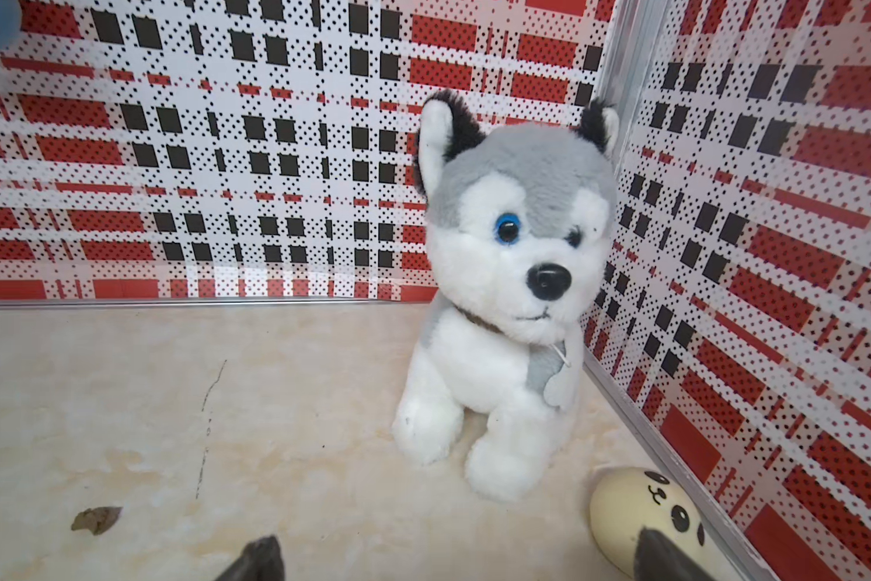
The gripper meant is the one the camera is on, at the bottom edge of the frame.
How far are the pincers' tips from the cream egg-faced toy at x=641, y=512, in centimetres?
roughly 19.3 centimetres

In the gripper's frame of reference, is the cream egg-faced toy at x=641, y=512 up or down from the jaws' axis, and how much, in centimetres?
down: 10.9 centimetres

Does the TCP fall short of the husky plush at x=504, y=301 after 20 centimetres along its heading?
no

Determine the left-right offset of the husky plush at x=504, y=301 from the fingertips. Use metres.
right: 0.025 metres

